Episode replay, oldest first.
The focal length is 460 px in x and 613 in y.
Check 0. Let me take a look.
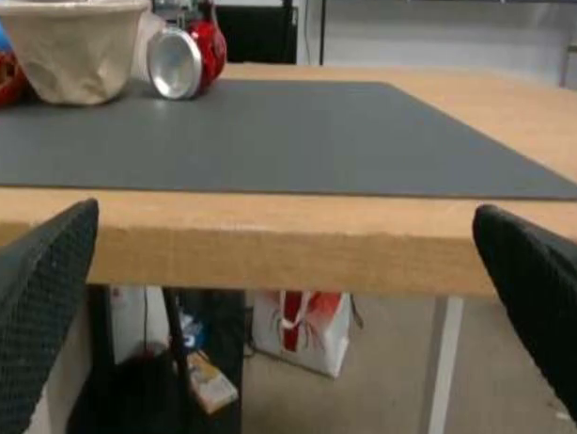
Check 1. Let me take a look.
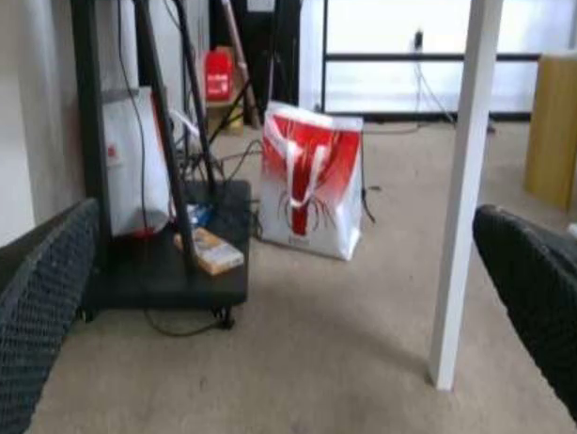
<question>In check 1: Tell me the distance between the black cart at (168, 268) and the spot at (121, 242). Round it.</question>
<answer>about 0.19 meters</answer>
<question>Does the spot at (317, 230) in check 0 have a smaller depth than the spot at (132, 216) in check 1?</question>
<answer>yes</answer>
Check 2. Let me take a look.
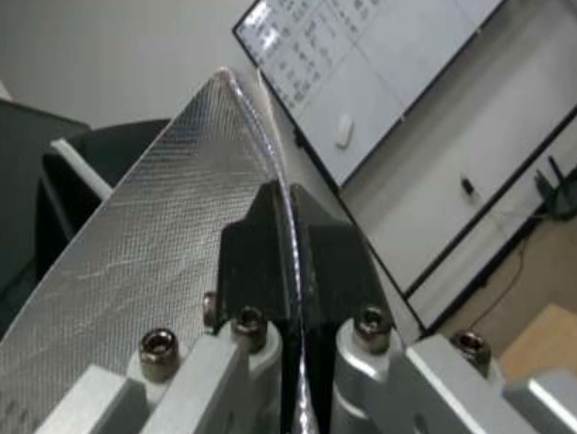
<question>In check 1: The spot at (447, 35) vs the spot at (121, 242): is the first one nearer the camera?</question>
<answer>no</answer>
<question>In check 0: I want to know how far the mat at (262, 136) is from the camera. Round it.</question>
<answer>about 0.32 meters</answer>
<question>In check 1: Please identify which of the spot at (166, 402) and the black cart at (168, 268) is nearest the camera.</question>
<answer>the spot at (166, 402)</answer>
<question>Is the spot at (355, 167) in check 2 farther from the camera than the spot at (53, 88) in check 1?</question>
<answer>yes</answer>
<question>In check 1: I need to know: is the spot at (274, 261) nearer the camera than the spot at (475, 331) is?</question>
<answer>no</answer>
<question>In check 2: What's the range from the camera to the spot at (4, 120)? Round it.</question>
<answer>about 1.07 meters</answer>
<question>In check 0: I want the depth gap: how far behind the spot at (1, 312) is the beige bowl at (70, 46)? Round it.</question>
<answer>about 0.29 meters</answer>
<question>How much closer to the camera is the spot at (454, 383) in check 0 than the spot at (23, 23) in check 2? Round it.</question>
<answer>1.14 meters</answer>
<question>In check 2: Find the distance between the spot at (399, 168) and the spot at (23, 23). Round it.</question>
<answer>about 2.39 meters</answer>
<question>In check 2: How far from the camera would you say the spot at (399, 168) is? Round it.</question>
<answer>about 2.87 meters</answer>
